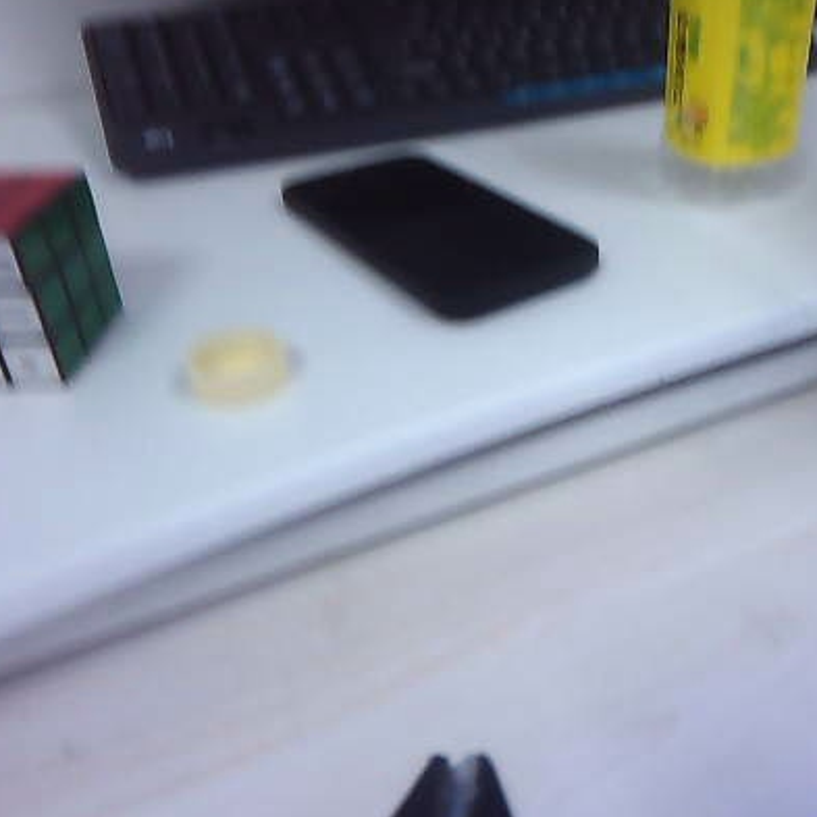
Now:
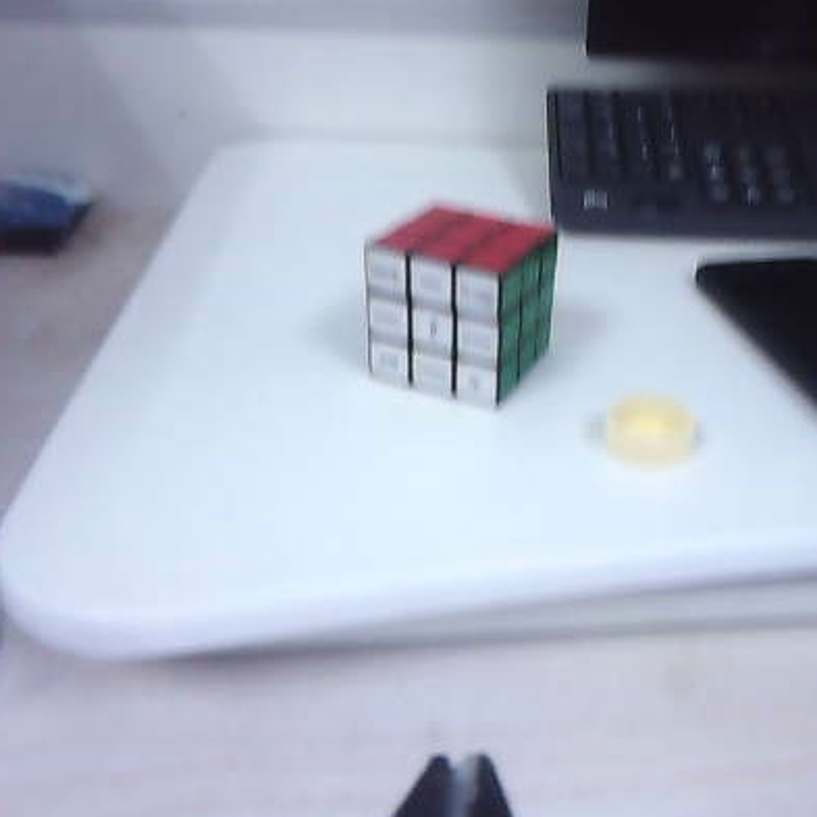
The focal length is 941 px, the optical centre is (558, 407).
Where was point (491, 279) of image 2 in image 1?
[3, 243]
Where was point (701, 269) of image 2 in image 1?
[286, 190]
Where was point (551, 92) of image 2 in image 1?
[87, 29]
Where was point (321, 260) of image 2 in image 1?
out of view
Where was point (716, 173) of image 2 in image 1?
[287, 87]
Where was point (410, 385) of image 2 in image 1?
out of view
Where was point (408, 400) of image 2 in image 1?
out of view
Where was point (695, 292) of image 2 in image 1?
[283, 214]
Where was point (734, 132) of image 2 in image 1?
[298, 40]
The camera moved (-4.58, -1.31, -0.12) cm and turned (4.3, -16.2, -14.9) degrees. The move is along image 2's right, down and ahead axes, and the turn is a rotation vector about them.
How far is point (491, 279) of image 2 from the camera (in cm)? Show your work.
Match in image 1: (3, 243)
Lens distortion: small
Without the rotation = (3, 243) rotated by (-4.3, 16.2, 14.9) degrees = (363, 239)
Disparity in x = 363 − 491 = -128 px
Pixels from centre = 363 − 558 = -195 px
Depth = (focal length × move right − pixels from centre × move ahead) / disparity = (941 × (-4.58) − (-195) × (-0.12)) / (-128) = (-4309.78 − 23.4) / (-128) = -4333.18 / (-128) = 33.9 cm
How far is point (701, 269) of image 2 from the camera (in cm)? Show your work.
Match in image 1: (286, 190)
Lens distortion: small
Without the rotation = (286, 190) rotated by (-4.3, 16.2, 14.9) degrees = (611, 243)
Disparity in x = 611 − 701 = -90 px
Pixels from centre = 611 − 558 = 53 px
Depth = (focal length × move right − pixels from centre × move ahead) / disparity = (941 × (-4.58) − 53 × (-0.12)) / (-90) = (-4309.78 − (-6.36)) / (-90) = -4303.42 / (-90) = 47.8 cm
